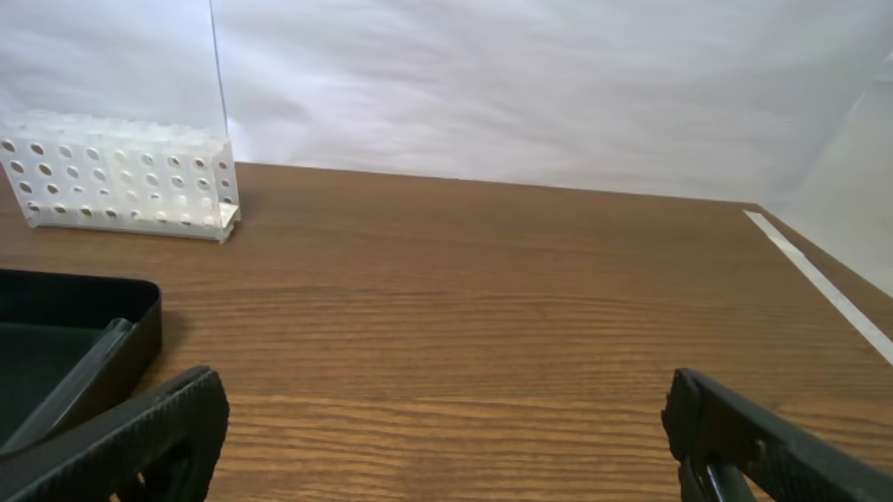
Left or right: where is the perforated white rack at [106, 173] relative to the jaws? Tell me briefly. -> Should be left.
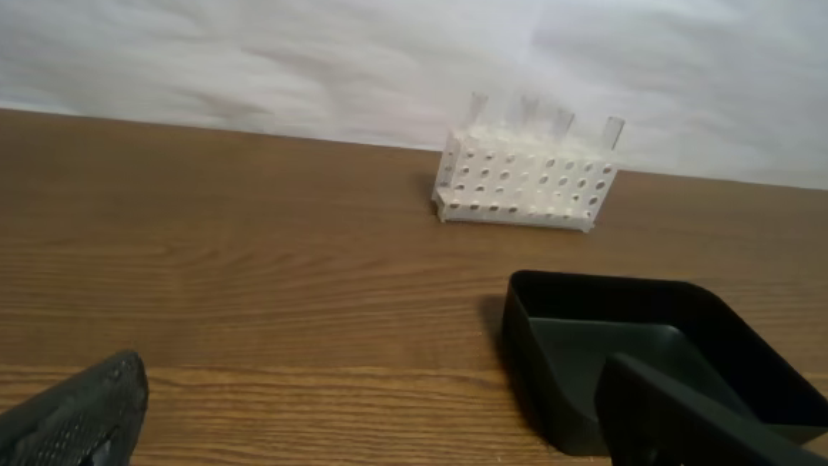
Left or right: where is the black tray at [582, 318] relative to the jaws? Tell me briefly. -> Should be right.
